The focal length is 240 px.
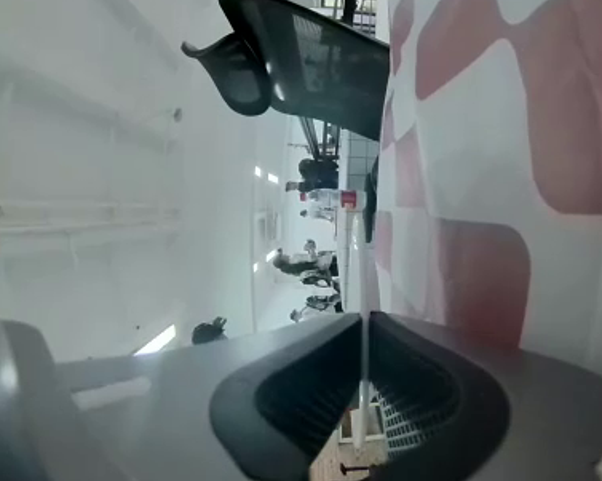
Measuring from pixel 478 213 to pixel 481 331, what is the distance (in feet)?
0.171

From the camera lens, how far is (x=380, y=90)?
0.502 m

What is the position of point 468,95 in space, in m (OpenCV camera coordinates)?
(0.077, -0.068, 0.083)

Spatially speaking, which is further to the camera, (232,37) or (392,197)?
(232,37)

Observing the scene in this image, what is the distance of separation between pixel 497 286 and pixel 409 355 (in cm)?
4.3

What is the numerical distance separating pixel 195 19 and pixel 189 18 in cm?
13.4

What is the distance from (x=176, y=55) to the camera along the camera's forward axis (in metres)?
3.112

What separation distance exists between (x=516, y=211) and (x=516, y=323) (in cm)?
4.0

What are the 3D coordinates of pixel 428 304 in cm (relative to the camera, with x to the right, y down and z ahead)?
(8.1, 4.5, 14.4)

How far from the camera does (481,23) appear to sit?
0.061 meters

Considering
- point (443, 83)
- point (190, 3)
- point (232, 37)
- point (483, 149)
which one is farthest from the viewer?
point (190, 3)

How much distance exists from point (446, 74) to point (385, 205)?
7.13 inches

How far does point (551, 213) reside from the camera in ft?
0.148

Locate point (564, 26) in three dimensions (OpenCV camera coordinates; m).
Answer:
(0.069, -0.059, 0.024)

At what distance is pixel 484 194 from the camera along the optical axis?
0.260 ft

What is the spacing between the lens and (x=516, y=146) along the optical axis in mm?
57

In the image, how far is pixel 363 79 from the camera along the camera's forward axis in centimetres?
48.9

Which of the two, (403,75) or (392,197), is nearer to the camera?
(403,75)

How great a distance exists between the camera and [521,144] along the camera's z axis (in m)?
0.055

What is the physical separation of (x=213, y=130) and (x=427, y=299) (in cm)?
456.6

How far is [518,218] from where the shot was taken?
6.0 cm

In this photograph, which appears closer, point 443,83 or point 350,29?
point 443,83

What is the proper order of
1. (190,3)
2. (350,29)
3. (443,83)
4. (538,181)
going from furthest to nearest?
(190,3) > (350,29) > (443,83) > (538,181)
